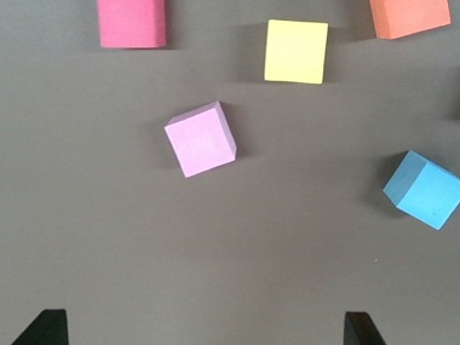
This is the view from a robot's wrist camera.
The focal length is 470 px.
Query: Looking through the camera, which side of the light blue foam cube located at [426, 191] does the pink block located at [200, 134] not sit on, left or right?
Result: Right.
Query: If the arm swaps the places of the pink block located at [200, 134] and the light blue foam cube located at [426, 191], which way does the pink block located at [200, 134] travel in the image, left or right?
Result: Right.
